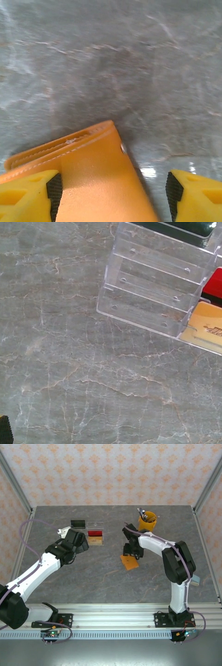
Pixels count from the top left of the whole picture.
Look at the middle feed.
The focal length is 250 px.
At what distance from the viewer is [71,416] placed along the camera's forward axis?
0.830 ft

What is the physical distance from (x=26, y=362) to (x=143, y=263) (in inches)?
6.43

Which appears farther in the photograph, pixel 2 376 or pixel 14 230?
pixel 14 230

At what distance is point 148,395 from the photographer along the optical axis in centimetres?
26.3

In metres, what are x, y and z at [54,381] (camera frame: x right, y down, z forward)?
(-0.058, 0.051, 0.263)

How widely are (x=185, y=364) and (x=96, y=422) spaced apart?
11.6cm

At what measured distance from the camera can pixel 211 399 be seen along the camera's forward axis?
26.6cm

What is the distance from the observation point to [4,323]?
0.279 m

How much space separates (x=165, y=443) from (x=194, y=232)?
0.213 metres

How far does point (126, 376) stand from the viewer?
0.880ft

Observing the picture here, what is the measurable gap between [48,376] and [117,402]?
78mm

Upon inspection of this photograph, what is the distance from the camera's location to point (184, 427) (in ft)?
0.838

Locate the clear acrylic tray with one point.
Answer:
(144, 314)

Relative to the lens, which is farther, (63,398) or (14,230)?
(14,230)

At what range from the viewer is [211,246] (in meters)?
0.241

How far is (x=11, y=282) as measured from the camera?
0.966 feet

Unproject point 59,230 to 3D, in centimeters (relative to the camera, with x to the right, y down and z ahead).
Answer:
(-6.4, -13.0, 32.0)

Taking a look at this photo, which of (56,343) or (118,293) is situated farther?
(118,293)
